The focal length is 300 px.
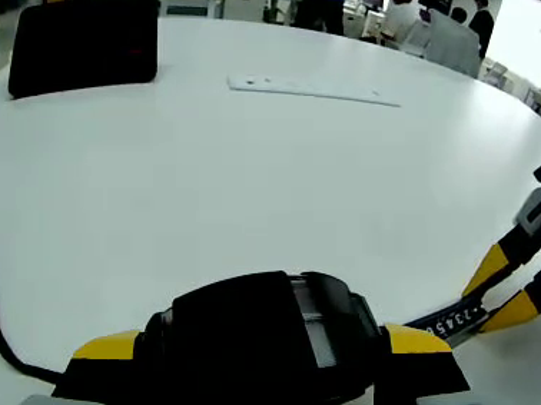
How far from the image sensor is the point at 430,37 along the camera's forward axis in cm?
125.8

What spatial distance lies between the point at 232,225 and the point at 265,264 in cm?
3.9

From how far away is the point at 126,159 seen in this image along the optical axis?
0.247m

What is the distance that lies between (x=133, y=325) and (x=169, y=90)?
0.310m

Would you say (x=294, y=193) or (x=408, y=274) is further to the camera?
(x=294, y=193)

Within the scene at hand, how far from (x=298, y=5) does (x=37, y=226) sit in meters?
3.276

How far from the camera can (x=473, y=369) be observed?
147mm

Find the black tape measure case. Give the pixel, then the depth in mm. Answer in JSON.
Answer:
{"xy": [249, 387], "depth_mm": 70}

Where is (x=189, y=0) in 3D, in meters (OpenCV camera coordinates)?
(-0.760, -1.853, 2.313)

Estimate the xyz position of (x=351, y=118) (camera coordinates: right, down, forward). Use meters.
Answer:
(0.109, -0.114, 0.394)

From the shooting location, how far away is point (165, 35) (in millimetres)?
605

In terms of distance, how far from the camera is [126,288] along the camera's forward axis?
16.1cm

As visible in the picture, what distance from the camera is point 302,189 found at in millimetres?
258

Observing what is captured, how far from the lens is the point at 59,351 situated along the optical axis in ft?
0.397

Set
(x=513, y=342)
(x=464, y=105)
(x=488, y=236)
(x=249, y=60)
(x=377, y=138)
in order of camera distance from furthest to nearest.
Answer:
1. (x=464, y=105)
2. (x=249, y=60)
3. (x=377, y=138)
4. (x=488, y=236)
5. (x=513, y=342)

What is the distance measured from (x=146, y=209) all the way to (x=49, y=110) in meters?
0.226

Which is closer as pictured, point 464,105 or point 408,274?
point 408,274

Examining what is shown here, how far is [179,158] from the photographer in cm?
26.1
